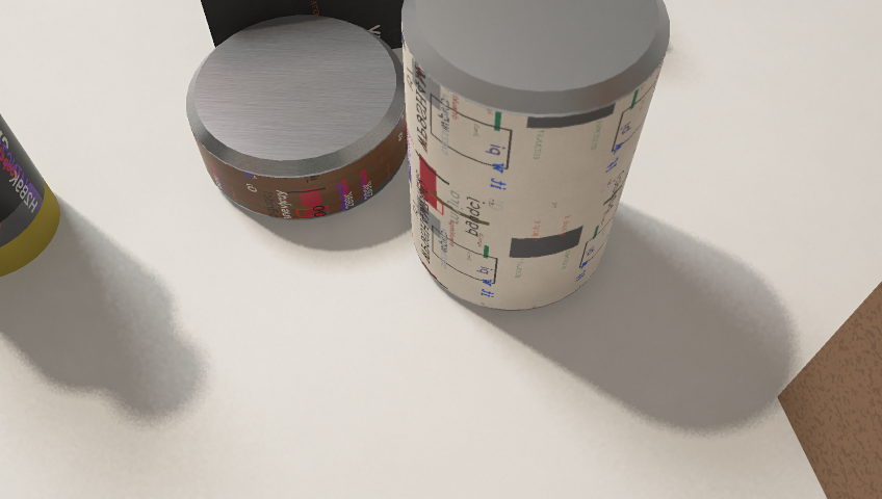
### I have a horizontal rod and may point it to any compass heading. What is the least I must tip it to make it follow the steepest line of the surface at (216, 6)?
approximately 90 degrees

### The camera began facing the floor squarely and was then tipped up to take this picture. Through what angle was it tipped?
approximately 33 degrees

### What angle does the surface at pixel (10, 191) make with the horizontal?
approximately 90 degrees

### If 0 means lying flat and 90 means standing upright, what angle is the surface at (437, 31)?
approximately 0 degrees

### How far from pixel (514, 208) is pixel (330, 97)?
approximately 10 centimetres

